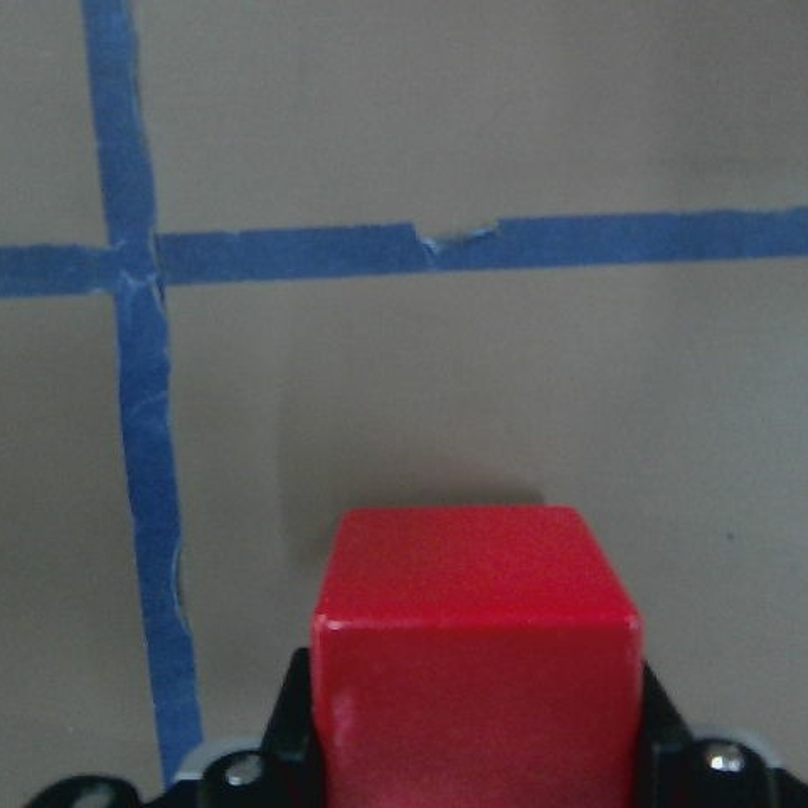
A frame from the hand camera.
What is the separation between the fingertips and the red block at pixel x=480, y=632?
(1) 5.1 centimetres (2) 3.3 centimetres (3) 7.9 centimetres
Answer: 1
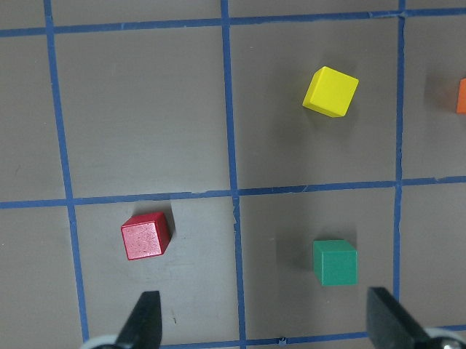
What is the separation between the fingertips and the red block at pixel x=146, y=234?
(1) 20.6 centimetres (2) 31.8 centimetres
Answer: 2
